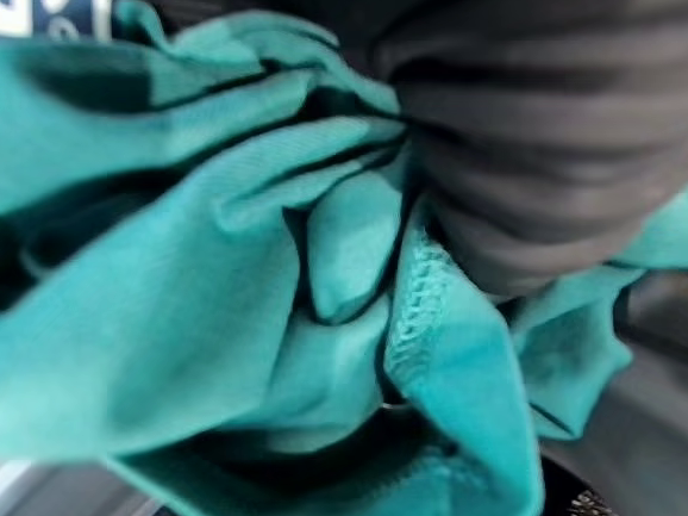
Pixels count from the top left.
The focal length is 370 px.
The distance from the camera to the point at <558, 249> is 7.0 cm.
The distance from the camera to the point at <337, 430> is 7.4 cm.
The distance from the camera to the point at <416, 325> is 7.1 cm.
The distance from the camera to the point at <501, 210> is 6.6 cm.
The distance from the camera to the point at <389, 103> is 7.2 cm.
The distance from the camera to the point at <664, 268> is 9.5 cm.
